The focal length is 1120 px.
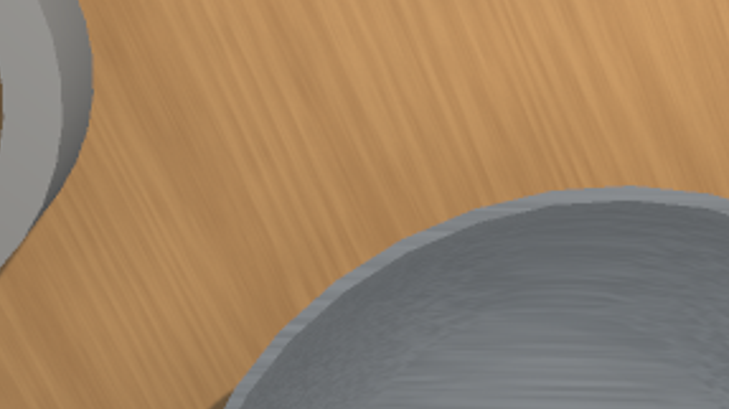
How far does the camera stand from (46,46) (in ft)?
0.709

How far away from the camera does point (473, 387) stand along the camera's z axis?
28.9cm

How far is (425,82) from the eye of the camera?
0.274 meters

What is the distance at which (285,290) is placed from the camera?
0.282 m

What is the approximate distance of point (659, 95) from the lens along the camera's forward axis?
28.1 centimetres
